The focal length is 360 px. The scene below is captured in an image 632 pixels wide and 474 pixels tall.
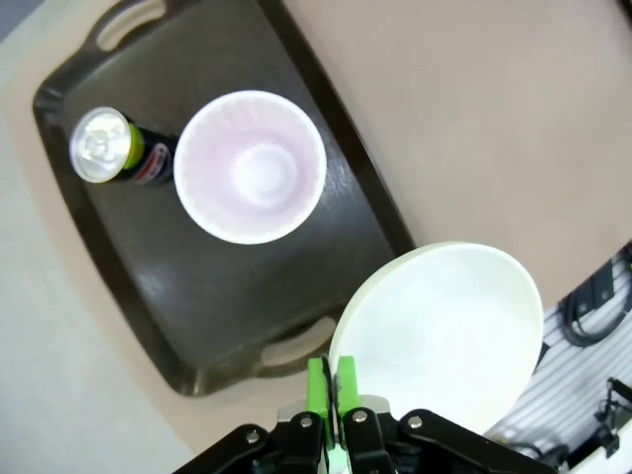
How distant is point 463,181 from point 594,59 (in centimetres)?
28.0

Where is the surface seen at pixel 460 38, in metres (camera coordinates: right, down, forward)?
(0.154, -0.216, 0.315)

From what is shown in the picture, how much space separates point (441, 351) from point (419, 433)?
94 millimetres

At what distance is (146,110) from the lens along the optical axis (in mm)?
313

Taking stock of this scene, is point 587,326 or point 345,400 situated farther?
point 587,326

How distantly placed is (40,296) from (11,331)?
1.010 ft

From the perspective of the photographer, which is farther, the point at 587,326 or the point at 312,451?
the point at 587,326

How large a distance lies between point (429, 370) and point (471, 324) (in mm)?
34

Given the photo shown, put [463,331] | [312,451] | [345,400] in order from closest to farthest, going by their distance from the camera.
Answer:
[312,451]
[345,400]
[463,331]

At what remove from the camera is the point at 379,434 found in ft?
0.305

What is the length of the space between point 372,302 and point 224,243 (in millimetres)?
207

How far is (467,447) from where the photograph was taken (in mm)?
81

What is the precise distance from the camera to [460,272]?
0.163m

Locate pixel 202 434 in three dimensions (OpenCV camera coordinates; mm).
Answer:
(-134, 230, 371)

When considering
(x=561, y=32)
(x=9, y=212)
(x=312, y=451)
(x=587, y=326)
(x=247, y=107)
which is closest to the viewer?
(x=312, y=451)

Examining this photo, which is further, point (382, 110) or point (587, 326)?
point (587, 326)

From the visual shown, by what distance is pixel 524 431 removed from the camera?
551mm

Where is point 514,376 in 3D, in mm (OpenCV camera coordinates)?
(107, 72, 162)

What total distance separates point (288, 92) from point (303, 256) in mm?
157

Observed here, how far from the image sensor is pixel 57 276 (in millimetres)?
1089

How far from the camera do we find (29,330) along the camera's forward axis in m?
1.119

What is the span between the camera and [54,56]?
0.299 m

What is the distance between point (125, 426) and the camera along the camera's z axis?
46.94 inches
